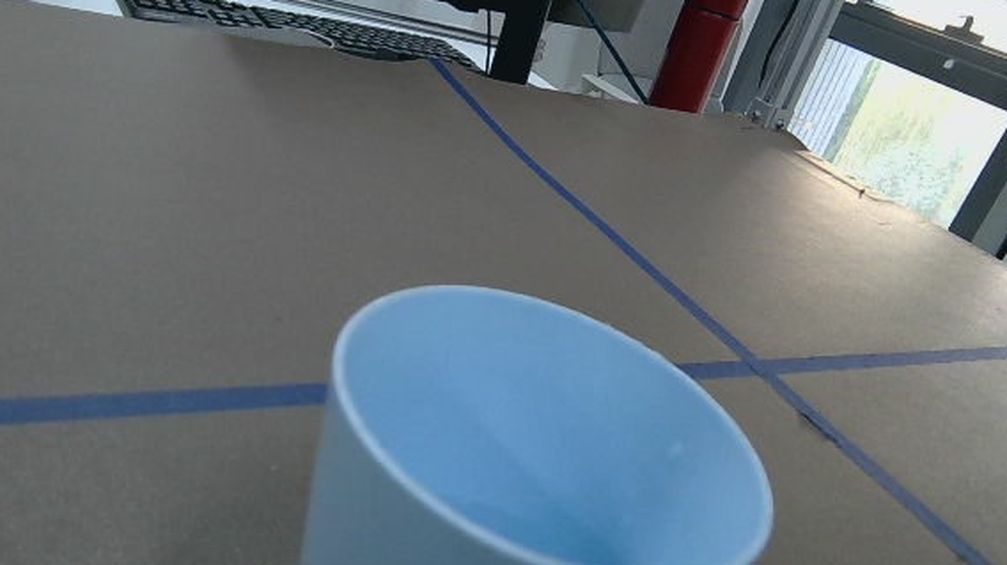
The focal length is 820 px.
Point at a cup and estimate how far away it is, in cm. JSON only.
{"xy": [536, 502], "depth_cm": 19.4}
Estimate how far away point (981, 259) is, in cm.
64.6
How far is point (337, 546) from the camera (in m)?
0.139
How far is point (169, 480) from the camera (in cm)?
21.3
